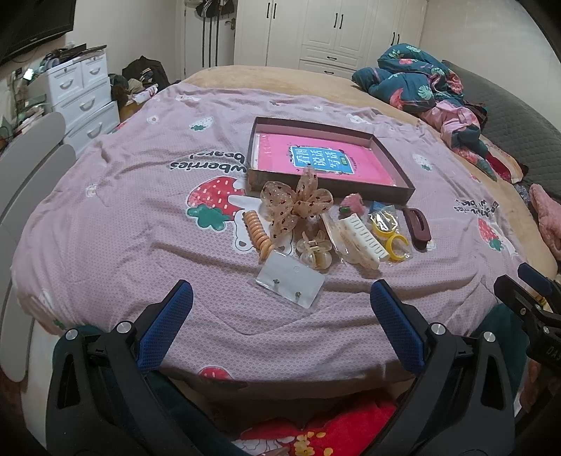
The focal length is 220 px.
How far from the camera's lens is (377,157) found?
0.471 meters

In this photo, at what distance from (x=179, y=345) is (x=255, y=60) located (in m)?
2.825

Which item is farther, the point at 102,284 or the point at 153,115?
the point at 153,115

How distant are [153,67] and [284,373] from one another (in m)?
2.475

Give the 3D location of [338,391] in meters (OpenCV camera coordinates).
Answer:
(0.067, 0.192, 0.186)

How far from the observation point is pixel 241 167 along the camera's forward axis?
14.41 inches

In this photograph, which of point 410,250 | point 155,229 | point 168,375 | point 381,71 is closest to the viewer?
point 168,375

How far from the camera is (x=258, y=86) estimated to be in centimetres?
83.7

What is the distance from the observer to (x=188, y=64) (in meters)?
2.397

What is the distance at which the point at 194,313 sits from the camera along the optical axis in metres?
0.191

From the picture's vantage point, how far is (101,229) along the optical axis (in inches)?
9.17

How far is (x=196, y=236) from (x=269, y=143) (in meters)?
0.276

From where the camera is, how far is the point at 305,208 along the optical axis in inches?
9.91

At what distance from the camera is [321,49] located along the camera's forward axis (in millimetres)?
1951

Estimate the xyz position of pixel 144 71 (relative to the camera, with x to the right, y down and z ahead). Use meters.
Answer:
(-1.309, -1.479, 1.383)

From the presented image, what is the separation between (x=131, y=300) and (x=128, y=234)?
99 millimetres

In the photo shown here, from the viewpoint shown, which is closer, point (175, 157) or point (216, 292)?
point (216, 292)

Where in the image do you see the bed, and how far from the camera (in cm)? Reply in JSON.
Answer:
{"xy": [105, 228], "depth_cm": 23.6}
